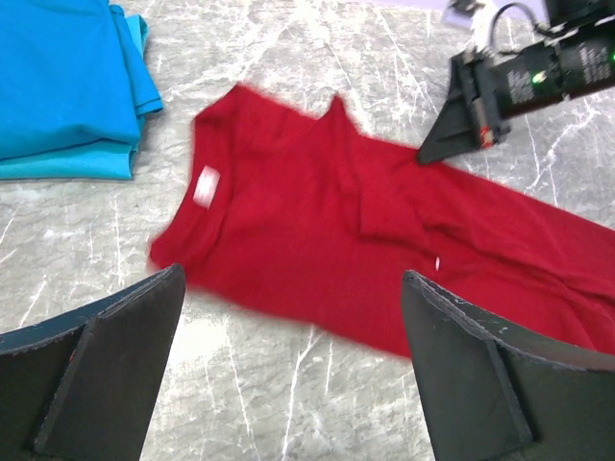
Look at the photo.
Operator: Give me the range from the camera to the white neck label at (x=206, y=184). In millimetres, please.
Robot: 377
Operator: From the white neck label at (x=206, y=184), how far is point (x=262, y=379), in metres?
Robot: 0.194
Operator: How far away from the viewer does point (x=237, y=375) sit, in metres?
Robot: 0.322
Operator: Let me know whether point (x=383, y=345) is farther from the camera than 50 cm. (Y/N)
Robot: N
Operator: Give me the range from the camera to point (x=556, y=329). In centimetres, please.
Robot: 38.8
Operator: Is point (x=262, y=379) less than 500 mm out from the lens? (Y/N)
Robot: Y
